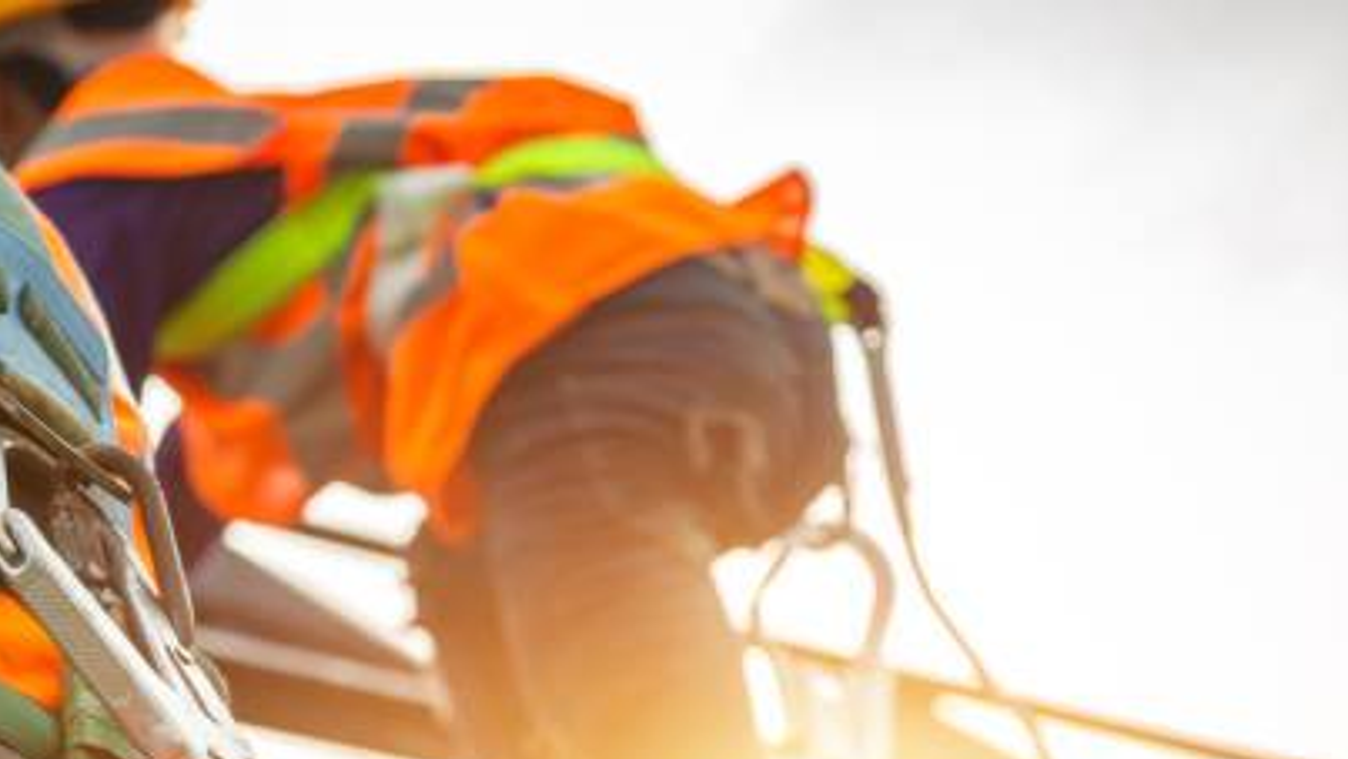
**Question:** How far is the high visibility vest seen at [386, 262] from where the picture was taken in m? Reply in plain English.
**Answer:** Measured from the camera, the high visibility vest seen at [386, 262] is 2.94 m away.

**Question:** How far is point [155, 366] from where the picture was taken in m? Reply in plain English.
**Answer:** Measured from the camera, point [155, 366] is 3.05 m away.

**Question:** How far is point [379, 362] from where the picture was taken in m? Reply in plain English.
**Answer:** Measured from the camera, point [379, 362] is 2.96 m away.

**Question:** How far is point [229, 142] from where the picture was taken in m? Reply in plain English.
**Answer:** Measured from the camera, point [229, 142] is 2.94 m away.

**Question:** How far is point [306, 422] from where the picture was taken in m? Reply in plain English.
**Answer:** Measured from the camera, point [306, 422] is 3.01 m away.

**Question:** Quick check: how far is point [155, 366] from the high visibility vest seen at [386, 262] in m? Reply in plain English.
**Answer:** A string stretched from point [155, 366] to the high visibility vest seen at [386, 262] would measure 0.21 m.

